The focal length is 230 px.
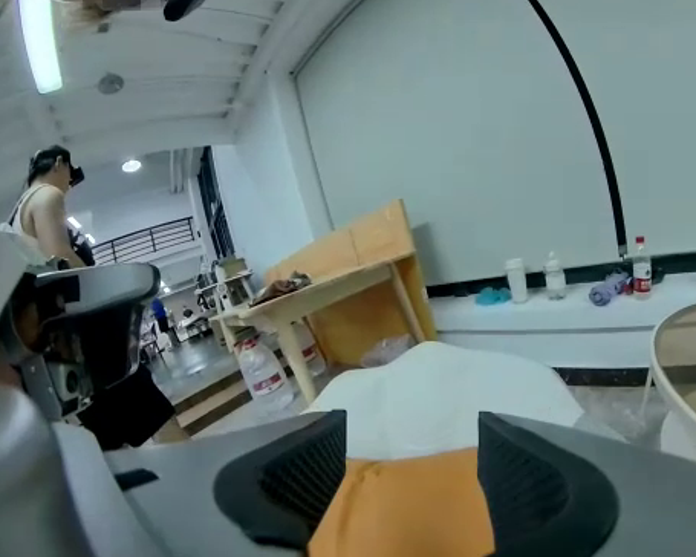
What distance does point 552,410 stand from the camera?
0.251m

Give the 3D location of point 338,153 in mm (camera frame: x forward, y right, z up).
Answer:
(1609, -94, 900)

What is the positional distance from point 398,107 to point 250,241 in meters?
2.420

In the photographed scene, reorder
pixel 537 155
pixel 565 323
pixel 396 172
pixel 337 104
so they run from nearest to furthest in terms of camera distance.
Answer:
1. pixel 565 323
2. pixel 537 155
3. pixel 396 172
4. pixel 337 104

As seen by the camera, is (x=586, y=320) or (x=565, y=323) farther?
(x=565, y=323)

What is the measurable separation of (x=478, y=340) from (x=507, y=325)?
176 millimetres

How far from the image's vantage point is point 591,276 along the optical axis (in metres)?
0.658

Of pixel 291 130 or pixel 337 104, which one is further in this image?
pixel 291 130

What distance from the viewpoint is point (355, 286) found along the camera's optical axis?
37.40 inches

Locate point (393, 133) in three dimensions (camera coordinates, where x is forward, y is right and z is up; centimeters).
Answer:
(122.2, 23.0, 84.6)

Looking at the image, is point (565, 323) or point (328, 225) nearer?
point (565, 323)

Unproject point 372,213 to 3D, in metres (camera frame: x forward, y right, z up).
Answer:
(1.246, 0.125, 0.357)

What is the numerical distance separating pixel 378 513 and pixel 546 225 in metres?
1.113

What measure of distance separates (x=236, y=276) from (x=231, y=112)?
188.4 centimetres

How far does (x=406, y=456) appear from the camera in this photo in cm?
44.1

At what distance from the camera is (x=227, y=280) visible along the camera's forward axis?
2.555m

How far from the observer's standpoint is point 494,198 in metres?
0.891

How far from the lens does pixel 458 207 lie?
1044 millimetres

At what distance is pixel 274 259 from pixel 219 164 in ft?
7.105

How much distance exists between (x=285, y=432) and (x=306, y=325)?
1.966 metres

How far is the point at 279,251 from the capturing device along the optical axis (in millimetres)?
2349

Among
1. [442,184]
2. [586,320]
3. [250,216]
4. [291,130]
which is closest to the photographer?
[586,320]

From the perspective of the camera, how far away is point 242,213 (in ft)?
9.736
